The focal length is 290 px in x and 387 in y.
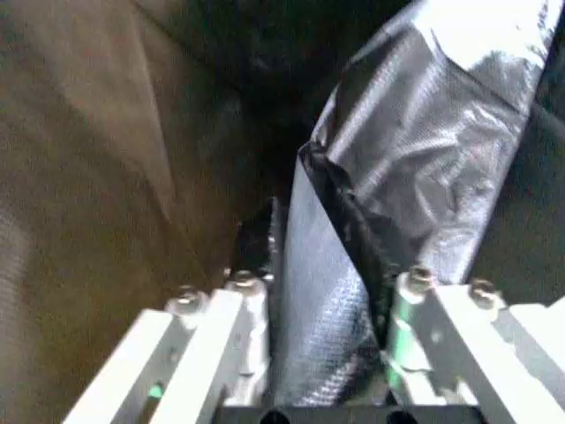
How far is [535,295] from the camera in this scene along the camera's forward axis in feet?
0.67

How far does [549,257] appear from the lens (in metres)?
0.20

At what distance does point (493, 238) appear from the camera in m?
0.21

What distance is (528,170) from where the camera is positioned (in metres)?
0.19
